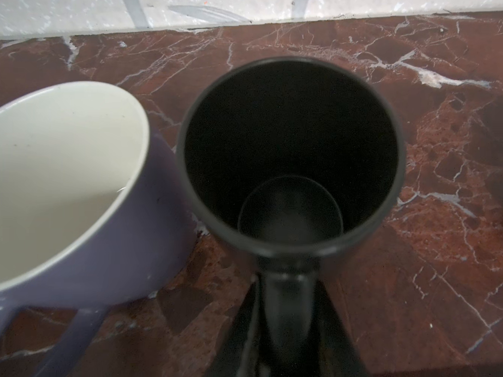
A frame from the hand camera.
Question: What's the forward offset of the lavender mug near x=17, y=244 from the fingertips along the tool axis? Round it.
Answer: About 2 cm.

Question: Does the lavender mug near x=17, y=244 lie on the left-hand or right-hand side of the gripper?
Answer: Left.

